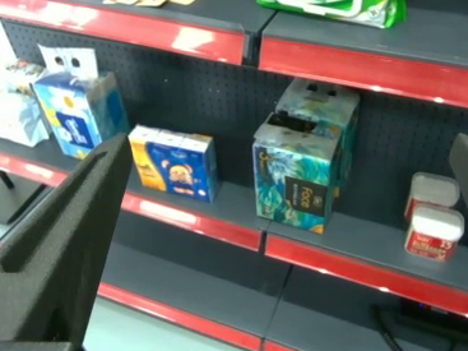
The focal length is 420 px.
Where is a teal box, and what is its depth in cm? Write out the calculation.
Pixel: (82, 106)
Edges: (50, 123), (117, 91)
Span in the image = sqrt((117 - 50)**2 + (123 - 91)**2) = 74 px
Physical span ~ 15.1 cm
Depth = focal length * physical span / span in the image = 420 * 15.1 / 74 = 85.7 cm
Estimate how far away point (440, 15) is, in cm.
54.4
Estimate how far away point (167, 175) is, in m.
0.80
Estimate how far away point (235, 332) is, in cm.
100.5
